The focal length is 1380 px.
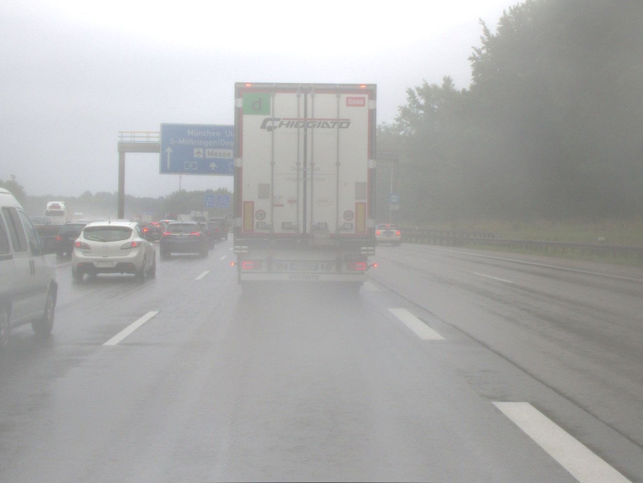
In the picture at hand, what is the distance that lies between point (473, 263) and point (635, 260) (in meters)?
31.9

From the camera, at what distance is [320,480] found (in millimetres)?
24802

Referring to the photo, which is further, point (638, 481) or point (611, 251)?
point (611, 251)

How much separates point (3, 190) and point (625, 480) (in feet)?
29.9

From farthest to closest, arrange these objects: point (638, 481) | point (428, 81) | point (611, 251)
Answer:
point (611, 251)
point (428, 81)
point (638, 481)

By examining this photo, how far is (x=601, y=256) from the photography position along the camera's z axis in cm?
6079

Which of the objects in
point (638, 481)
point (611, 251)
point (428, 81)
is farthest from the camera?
point (611, 251)

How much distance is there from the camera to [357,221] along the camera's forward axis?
25034 millimetres

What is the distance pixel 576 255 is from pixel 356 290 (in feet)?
136

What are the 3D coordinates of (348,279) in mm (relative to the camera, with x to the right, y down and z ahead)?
(493, 692, 25051)

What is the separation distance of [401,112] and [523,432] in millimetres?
15454

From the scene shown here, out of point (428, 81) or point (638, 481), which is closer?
point (638, 481)

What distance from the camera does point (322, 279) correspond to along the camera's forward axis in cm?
2506

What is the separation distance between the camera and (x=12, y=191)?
15.7m

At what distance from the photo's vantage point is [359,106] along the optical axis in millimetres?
24959

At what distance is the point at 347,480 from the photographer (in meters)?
24.7

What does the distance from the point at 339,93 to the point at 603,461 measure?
55.3ft

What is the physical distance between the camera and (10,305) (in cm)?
1409

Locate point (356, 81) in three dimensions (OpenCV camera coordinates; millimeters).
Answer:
(639, -2875, 24944)

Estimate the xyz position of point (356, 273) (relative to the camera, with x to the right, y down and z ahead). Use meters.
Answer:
(0.64, 0.58, 25.13)

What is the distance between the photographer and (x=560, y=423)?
10285 mm

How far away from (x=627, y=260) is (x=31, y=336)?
147 feet
